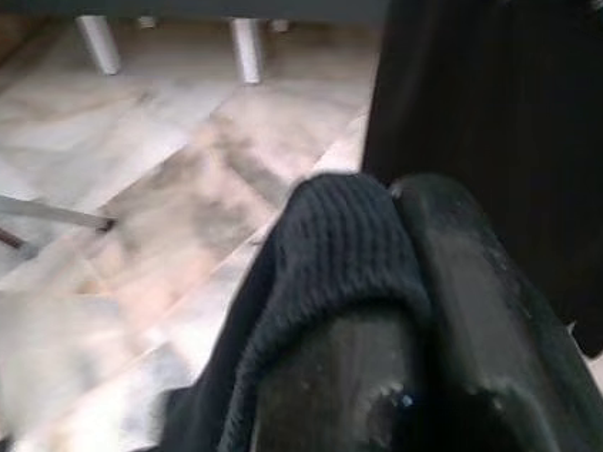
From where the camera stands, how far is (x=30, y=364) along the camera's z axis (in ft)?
2.96

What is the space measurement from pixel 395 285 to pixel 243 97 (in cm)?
128.5

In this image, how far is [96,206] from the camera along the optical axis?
3.679 ft

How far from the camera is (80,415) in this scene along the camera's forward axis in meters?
0.84

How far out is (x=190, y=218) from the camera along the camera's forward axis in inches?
42.26

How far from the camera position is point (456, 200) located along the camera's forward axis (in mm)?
79

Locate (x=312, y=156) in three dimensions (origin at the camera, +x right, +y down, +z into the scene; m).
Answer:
(0.024, -0.139, 1.153)

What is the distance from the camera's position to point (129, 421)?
0.83 m

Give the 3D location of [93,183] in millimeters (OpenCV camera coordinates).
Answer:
(-418, -86, 1166)

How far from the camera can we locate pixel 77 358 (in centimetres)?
90.2

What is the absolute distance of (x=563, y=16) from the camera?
0.46 meters

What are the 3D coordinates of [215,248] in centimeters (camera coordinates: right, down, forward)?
(-14.9, 4.0, 102.1)

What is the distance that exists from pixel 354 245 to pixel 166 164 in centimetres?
115.7

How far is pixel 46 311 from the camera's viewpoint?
964 millimetres
